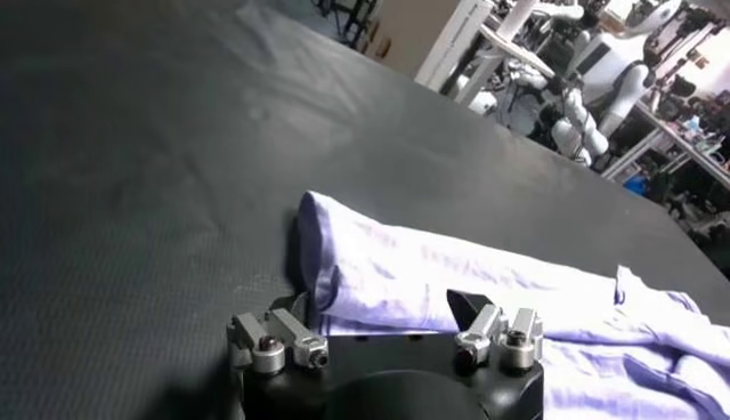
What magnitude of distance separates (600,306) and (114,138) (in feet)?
1.434

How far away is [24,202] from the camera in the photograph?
18.7 cm

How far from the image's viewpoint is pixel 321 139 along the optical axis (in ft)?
1.166

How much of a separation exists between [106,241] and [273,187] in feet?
0.376

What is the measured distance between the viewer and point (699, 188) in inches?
139.49

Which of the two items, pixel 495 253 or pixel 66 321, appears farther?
pixel 495 253

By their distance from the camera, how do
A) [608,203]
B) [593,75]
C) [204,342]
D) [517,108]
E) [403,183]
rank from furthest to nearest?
1. [517,108]
2. [593,75]
3. [608,203]
4. [403,183]
5. [204,342]

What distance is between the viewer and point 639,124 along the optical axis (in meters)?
3.727

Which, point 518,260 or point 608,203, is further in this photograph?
point 608,203

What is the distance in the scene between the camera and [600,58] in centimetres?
184.0

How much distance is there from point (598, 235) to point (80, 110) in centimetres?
62.5

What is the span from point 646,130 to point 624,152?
0.878 feet

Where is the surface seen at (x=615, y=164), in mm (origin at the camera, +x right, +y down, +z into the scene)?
(2407, -442, 3574)

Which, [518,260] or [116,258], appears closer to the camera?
[116,258]

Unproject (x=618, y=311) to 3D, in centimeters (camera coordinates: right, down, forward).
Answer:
(25.4, 10.0, 37.2)

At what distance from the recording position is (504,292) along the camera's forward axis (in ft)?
1.053

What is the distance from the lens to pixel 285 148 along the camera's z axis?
0.319 meters

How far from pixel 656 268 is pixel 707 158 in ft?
11.123

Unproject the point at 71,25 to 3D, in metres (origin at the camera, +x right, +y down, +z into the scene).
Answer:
(-0.229, -0.144, 0.289)

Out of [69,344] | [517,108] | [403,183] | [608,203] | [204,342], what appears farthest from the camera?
[517,108]

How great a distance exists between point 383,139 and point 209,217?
230 mm

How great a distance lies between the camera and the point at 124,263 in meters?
0.191

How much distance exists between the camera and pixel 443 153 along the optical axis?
0.468 m
